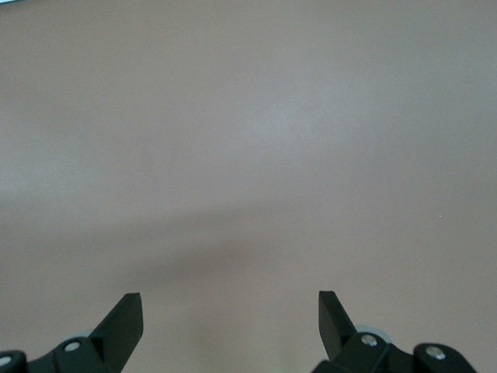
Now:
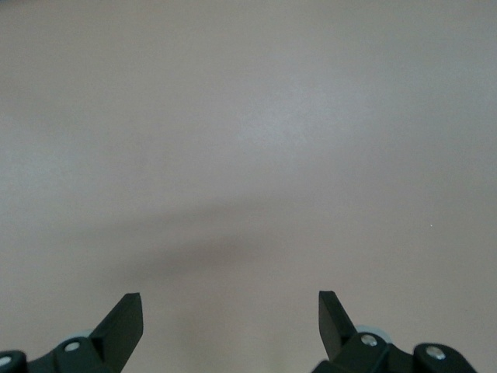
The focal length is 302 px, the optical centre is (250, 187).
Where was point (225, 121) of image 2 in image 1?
[232, 117]
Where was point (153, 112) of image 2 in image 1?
[160, 109]
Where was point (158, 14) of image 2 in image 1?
[163, 13]
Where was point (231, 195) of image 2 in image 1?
[238, 190]
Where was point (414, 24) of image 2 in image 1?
[417, 15]
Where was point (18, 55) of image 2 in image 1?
[26, 57]
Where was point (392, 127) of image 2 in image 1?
[398, 118]
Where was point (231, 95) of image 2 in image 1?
[236, 91]
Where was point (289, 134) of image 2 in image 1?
[295, 128]
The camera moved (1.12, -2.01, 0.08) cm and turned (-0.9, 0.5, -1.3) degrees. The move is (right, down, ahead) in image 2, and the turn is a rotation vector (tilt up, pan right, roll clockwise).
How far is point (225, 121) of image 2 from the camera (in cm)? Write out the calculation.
Match in image 1: (232, 117)
Lens distortion: small
With the camera's turn undone = (232, 117) rotated by (0.9, -0.5, 1.3) degrees = (231, 112)
Shift in y = 112 - 121 = -9 px, too small to triangulate
Depth: about 60.8 cm
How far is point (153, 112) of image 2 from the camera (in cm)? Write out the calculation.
Match in image 1: (160, 109)
Lens distortion: small
With the camera's turn undone = (160, 109) rotated by (0.9, -0.5, 1.3) degrees = (159, 102)
Shift in y = 102 - 112 = -10 px
Pixels from centre = 102 - 187 = -85 px
Depth = (focal length * move down - pixels from centre * move ahead) / shift = (302 * (-2.01) - (-85) * 0.08) / (-10) = (-607.02 - (-6.8)) / (-10) = -600.22 / (-10) = 60.0 cm
